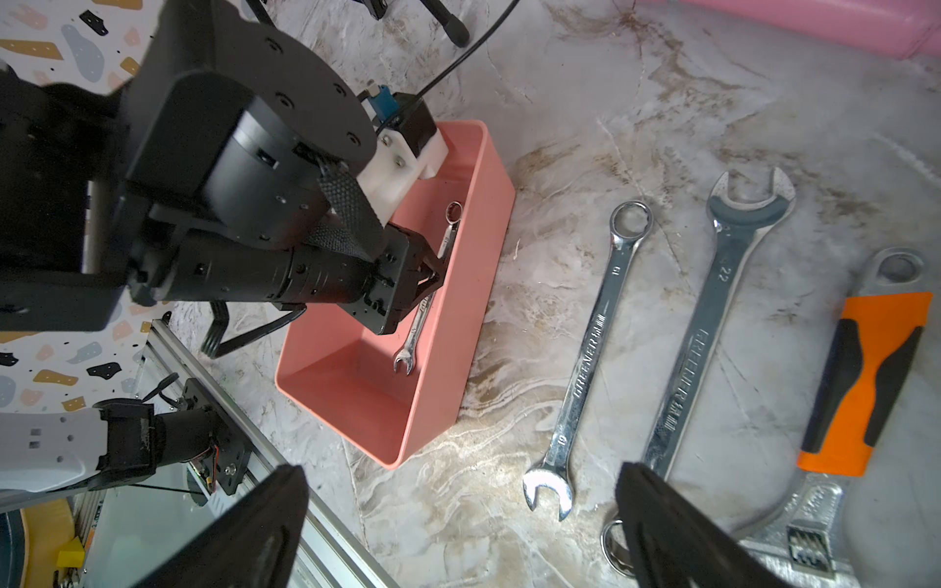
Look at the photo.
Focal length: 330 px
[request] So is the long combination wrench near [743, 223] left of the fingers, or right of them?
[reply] right
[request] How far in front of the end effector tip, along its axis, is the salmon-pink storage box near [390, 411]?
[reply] 16.7 cm
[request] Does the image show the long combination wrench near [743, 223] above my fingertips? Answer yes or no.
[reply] yes
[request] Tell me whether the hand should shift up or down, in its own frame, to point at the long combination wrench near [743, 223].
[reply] up
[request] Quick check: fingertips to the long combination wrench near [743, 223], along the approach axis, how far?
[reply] 14.5 cm
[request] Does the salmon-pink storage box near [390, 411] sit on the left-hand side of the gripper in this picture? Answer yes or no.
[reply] yes
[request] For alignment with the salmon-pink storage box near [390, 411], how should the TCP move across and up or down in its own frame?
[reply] 7.1 cm left and 14.3 cm down
